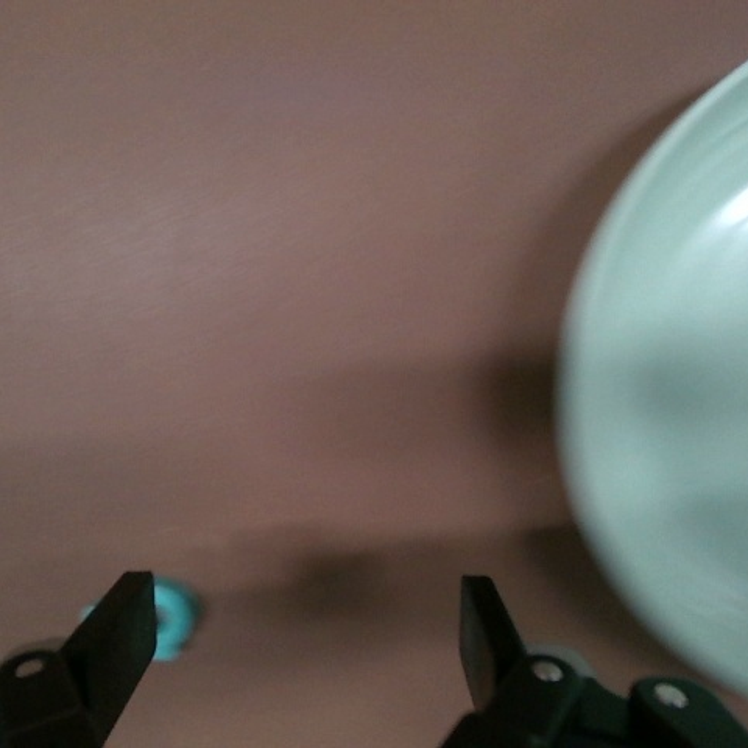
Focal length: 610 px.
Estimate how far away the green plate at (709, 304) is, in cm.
17.1
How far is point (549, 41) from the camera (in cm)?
17.9
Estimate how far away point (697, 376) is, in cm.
18.0
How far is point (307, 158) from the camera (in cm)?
18.8
